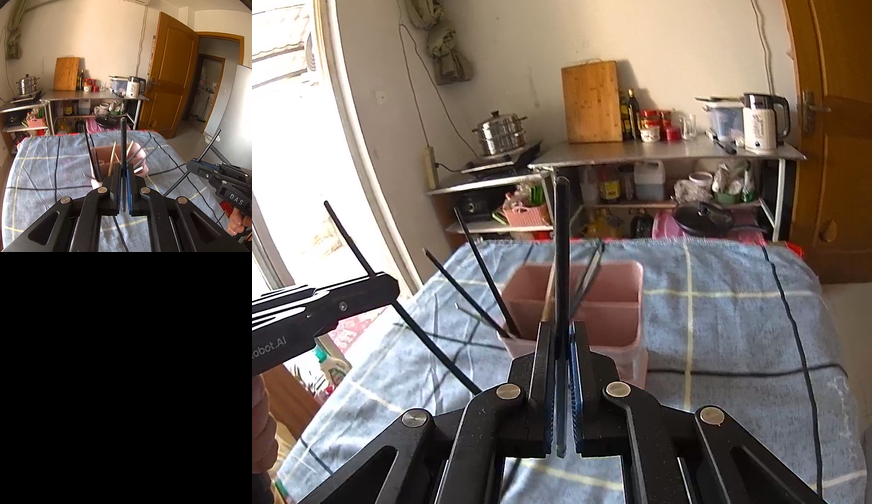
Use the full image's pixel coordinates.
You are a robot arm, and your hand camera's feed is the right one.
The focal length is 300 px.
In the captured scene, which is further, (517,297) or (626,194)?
(626,194)

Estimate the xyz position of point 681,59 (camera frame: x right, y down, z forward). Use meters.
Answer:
(0.615, -0.983, 1.227)

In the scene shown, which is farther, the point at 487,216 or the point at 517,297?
the point at 487,216

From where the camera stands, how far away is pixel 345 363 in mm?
1074

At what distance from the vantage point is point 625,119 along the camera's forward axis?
4.781ft

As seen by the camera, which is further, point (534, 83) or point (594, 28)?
point (534, 83)

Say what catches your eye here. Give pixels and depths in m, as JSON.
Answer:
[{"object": "blue checked cloth", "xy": [718, 318], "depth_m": 0.388}, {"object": "pink holder", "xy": [610, 314], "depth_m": 0.299}]

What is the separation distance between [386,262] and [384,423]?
144.3cm

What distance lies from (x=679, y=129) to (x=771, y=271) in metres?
1.126

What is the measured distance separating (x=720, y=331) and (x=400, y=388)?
484mm

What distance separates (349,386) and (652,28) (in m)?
1.799

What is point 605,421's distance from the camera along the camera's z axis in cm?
7.1

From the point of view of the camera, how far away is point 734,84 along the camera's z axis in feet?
3.903

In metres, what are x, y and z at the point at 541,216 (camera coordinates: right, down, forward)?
(-0.102, -0.171, 1.441)

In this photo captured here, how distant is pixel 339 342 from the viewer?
152.7cm

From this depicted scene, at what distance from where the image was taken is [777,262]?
0.449 meters

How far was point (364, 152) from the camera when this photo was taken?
1.196 meters

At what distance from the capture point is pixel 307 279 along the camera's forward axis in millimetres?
2734
